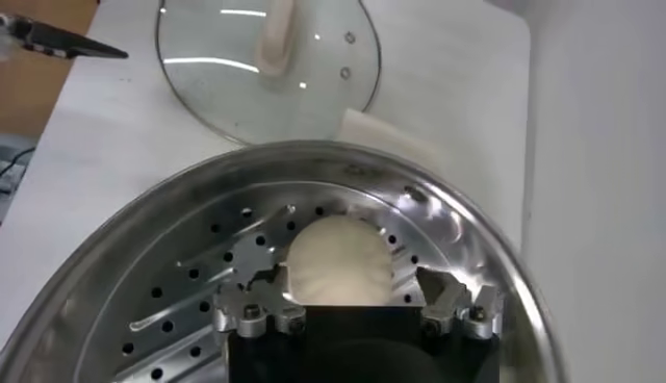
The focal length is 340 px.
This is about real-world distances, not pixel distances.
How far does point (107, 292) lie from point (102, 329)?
2.3cm

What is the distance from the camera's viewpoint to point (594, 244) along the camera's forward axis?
37.7cm

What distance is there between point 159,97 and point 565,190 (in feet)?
1.67

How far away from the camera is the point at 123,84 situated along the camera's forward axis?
38.5 centimetres

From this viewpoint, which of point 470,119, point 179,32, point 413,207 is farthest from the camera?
point 470,119

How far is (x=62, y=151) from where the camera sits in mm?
357

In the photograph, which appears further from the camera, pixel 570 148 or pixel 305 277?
pixel 570 148

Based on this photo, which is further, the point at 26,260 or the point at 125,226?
the point at 26,260

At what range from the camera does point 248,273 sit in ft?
0.78

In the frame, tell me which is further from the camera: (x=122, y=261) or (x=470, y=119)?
(x=470, y=119)

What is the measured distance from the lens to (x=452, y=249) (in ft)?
0.83

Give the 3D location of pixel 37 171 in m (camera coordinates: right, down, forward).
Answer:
(-0.308, -0.022, 0.348)

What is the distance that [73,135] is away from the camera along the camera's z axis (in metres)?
0.36

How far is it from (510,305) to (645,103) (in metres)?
0.31

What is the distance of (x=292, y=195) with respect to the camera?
25.0cm

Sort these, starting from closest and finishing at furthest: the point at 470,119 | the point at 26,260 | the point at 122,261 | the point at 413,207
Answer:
the point at 122,261 → the point at 413,207 → the point at 26,260 → the point at 470,119

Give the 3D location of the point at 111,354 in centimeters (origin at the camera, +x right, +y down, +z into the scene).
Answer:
(-13.6, 9.8, 20.5)

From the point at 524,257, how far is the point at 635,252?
0.440 feet

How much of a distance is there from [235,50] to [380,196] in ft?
0.97

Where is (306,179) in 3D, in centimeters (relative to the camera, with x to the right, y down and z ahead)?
(-2.2, -1.0, 24.4)

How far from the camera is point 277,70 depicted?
42.5cm

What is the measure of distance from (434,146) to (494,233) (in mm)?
243

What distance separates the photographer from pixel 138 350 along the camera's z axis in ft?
0.70
